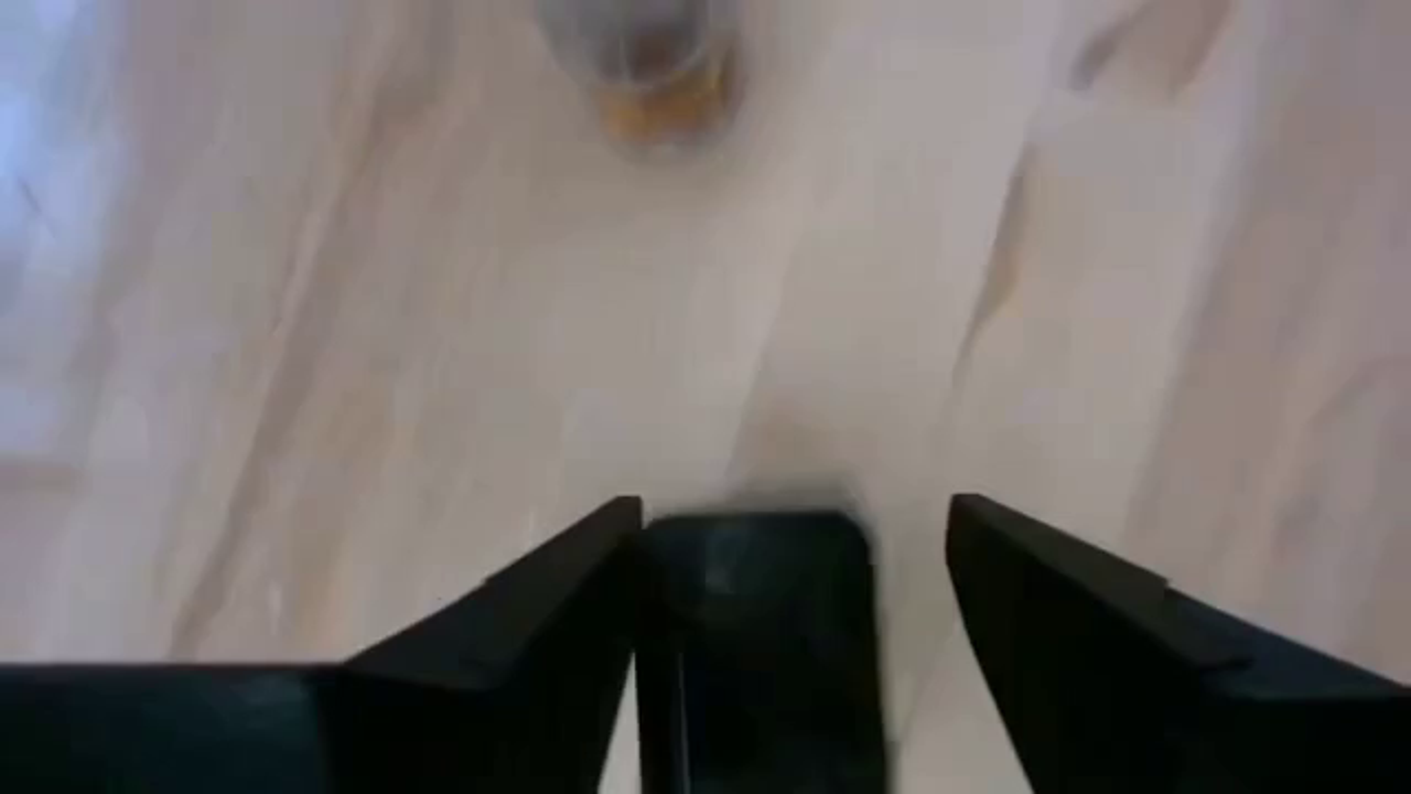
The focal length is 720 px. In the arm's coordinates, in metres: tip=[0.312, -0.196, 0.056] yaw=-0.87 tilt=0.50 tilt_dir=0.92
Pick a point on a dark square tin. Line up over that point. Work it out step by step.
Dark square tin: at (759, 640)
Where the gripper would land: (777, 528)
Gap right in the picture ≈ -0.001 m
Gap up in the picture ≈ -0.012 m
Picture right, in the arm's axes = (cos(yaw), sin(yaw)) = (cos(-0.87), sin(-0.87)) = (0.645, -0.764)
Picture up, in the arm's axes = (-sin(yaw), cos(yaw)) = (0.764, 0.645)
Move = gap right * picture right + gap up * picture up = -0.001 * (0.645, -0.764) + (-0.012) * (0.764, 0.645) = (-0.010, -0.007) m
Target = tip + move = (0.312, -0.196) + (-0.010, -0.007) = (0.302, -0.203) m
Length of the move = sqrt((-0.010)^2 + (-0.007)^2) = 0.012 m
Already lined up (within 0.02 m)? 0.012 < 0.02, so yes
